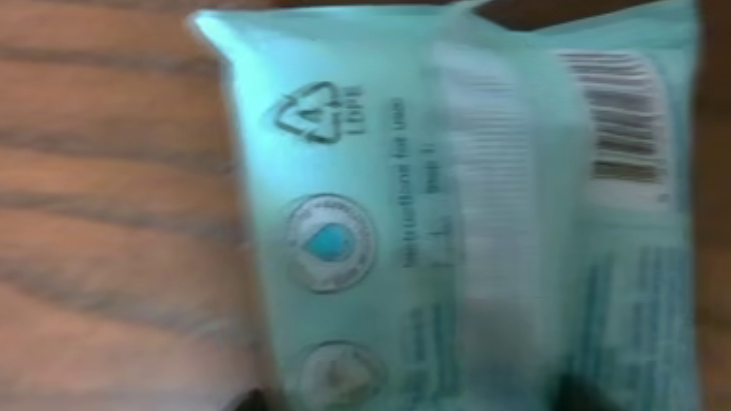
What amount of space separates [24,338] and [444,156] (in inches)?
3.45

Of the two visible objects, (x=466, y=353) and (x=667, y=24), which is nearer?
(x=466, y=353)

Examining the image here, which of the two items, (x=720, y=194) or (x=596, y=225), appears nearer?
(x=596, y=225)

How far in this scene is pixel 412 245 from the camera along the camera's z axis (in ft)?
0.284

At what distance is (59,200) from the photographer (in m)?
0.121

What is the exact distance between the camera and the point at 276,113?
0.089m

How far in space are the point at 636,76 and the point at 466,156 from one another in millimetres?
32

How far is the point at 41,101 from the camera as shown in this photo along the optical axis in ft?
0.404

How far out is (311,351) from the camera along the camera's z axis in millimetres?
90

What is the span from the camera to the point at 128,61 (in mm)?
123

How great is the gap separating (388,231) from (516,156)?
0.068ft

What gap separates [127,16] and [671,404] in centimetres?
12.0

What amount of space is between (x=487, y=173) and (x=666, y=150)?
0.101 ft

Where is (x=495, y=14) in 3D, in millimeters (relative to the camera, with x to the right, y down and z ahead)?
(25, -37, 120)

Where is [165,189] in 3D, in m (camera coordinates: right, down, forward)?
(-0.037, -0.003, 0.121)

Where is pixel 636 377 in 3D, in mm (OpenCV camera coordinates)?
(43, 27, 96)

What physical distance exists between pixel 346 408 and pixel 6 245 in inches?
2.96

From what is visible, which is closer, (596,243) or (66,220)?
(596,243)

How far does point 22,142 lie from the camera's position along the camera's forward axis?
0.402 feet

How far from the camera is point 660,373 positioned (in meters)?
0.097

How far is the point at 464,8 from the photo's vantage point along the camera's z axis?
4.74 inches
